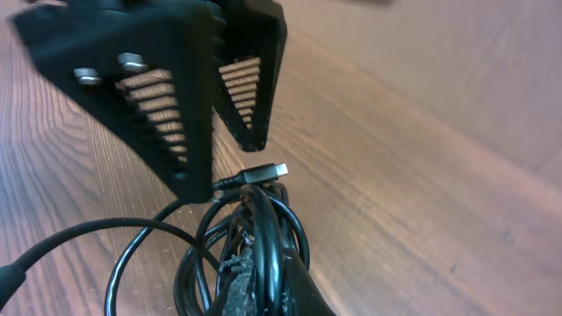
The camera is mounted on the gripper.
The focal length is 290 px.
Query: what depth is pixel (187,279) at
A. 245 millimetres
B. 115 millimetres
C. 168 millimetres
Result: C
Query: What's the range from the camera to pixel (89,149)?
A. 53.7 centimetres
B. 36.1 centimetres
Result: B
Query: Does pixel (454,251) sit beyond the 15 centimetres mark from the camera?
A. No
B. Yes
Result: B
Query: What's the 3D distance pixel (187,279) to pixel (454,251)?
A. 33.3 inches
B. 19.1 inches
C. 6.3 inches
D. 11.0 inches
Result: D
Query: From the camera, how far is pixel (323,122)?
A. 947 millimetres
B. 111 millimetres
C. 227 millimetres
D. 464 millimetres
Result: D
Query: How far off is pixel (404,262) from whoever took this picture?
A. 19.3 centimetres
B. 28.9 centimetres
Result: B
